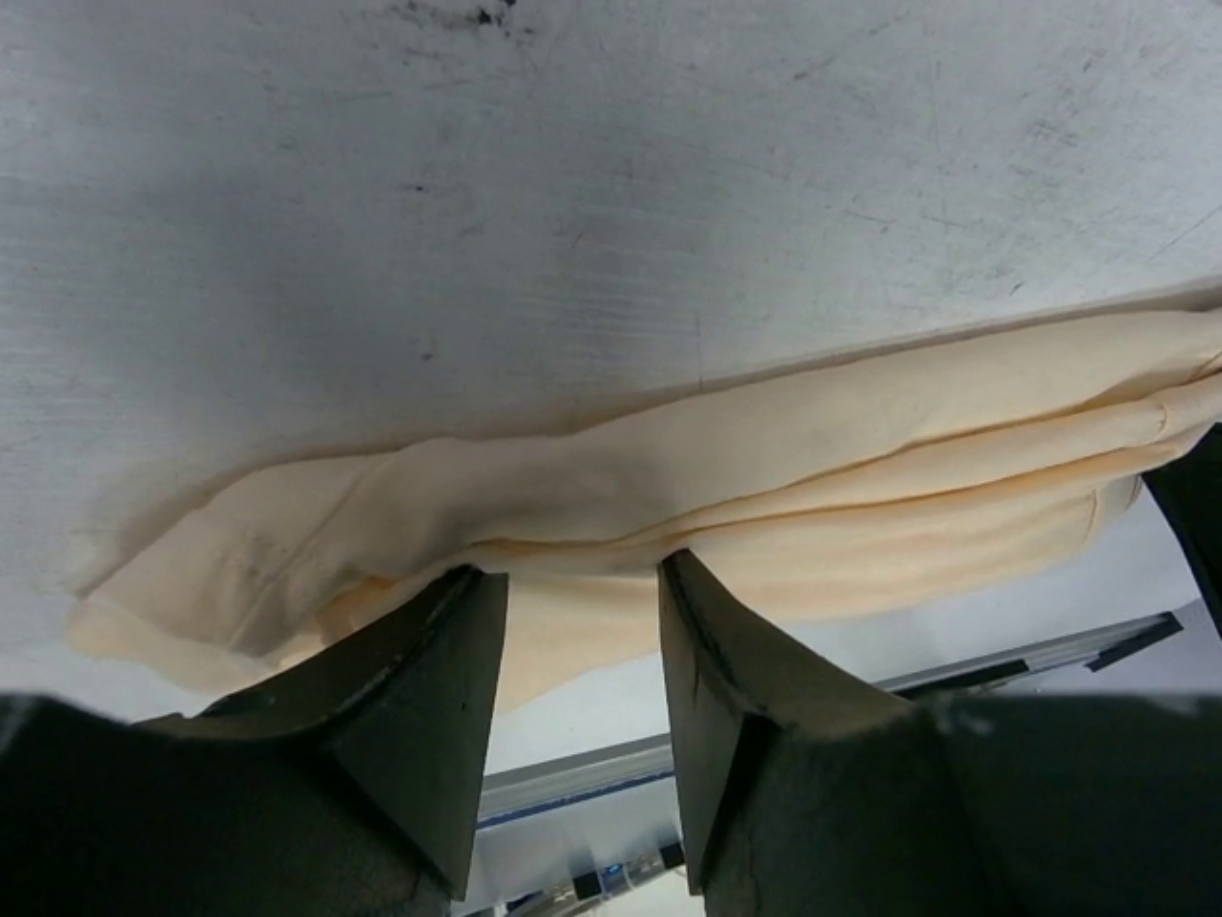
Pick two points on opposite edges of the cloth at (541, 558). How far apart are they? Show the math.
Actual size ≈ 24.3 cm
Edge pixels: (75, 644), (1199, 437)
Apparent size = √((1199 − 75)² + (644 − 437)²) = 1143 px
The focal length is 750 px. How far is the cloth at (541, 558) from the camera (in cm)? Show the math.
Depth = focal length × actual size ÷ apparent size = 750 × 24.3 ÷ 1143 = 15.9 cm
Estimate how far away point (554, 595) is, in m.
0.158
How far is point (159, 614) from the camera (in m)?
0.118
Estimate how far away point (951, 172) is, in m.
0.107
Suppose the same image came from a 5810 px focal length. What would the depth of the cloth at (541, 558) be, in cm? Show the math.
Depth = focal length × actual size ÷ apparent size = 5810 × 24.3 ÷ 1143 = 123.5 cm
